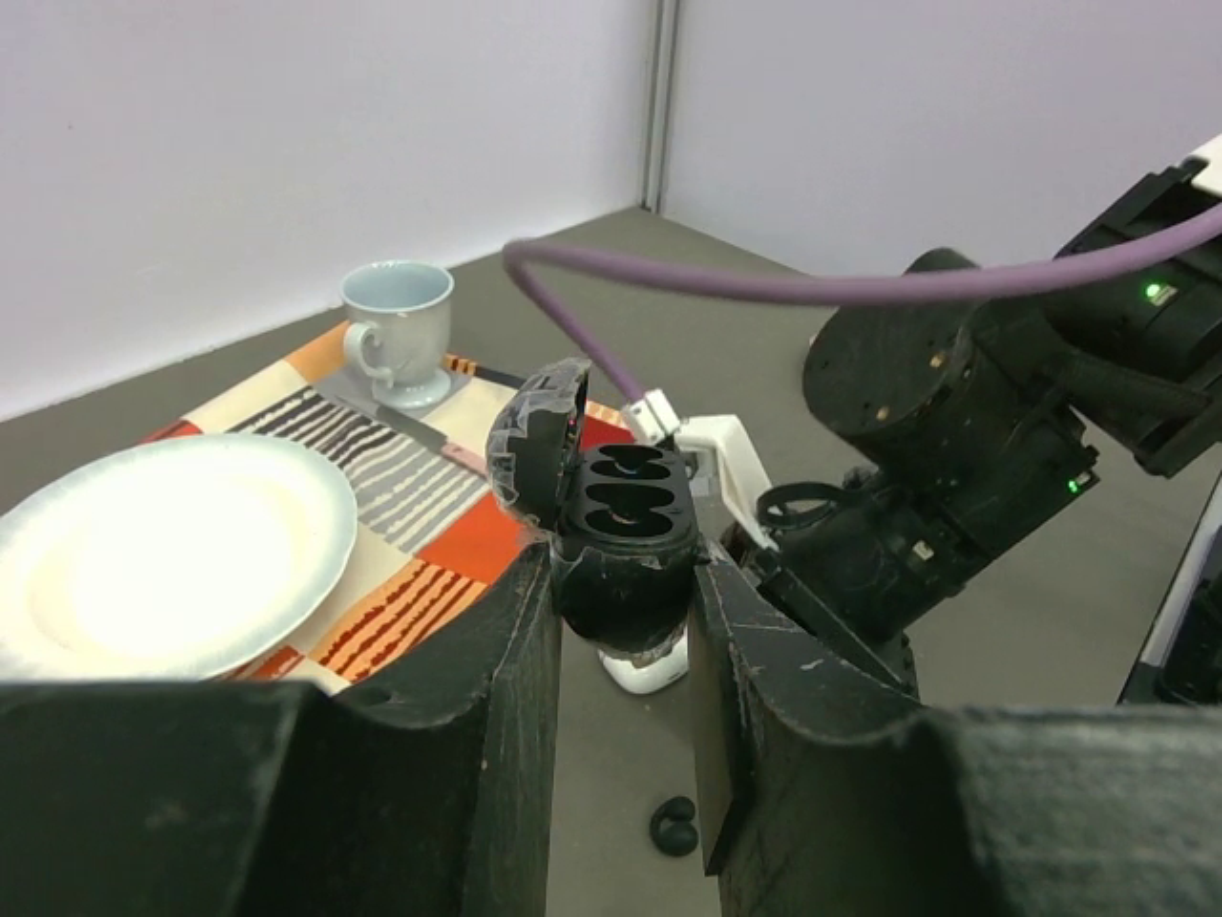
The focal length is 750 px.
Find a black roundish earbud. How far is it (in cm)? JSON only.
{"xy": [673, 831], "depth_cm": 34.9}
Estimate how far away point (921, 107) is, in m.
0.762
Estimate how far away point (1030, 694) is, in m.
0.429
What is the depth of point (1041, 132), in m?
0.700
